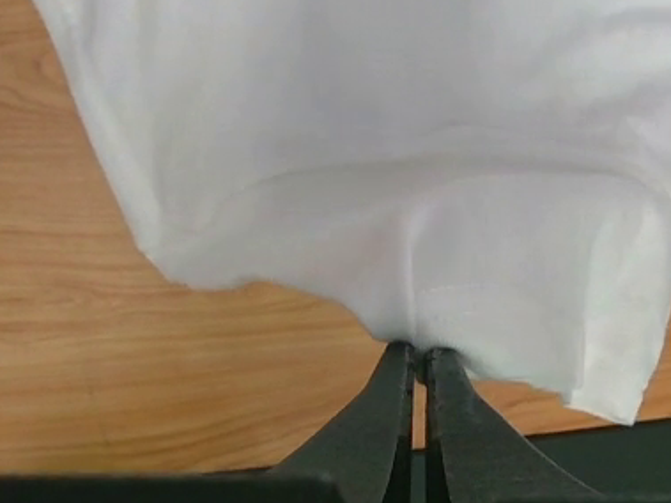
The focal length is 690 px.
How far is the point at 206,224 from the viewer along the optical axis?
0.275 meters

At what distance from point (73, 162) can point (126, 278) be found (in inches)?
1.87

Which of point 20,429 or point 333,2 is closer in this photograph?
point 333,2

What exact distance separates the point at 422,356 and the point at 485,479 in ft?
0.190

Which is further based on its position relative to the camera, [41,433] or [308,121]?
[41,433]

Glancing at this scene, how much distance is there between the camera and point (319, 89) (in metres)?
0.266

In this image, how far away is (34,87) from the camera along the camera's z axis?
0.841 feet

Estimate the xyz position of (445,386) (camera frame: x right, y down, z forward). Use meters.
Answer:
(0.017, 0.021, 0.108)

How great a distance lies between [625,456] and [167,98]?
267 mm

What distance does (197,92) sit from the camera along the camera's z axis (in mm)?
262

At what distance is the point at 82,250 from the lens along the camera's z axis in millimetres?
274

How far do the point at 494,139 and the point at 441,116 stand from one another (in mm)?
25

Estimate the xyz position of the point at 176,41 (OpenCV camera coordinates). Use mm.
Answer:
(-56, -75, 257)

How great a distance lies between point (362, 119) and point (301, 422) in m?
0.132

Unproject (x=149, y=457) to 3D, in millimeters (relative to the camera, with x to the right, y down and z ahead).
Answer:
(-77, 87, 300)

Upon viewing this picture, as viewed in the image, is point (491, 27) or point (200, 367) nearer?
point (491, 27)

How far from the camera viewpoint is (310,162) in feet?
0.897

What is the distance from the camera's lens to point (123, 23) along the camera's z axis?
0.831ft

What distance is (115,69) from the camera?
0.844 feet

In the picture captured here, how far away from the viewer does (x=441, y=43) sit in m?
0.266

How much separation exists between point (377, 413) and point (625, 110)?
9.20 inches
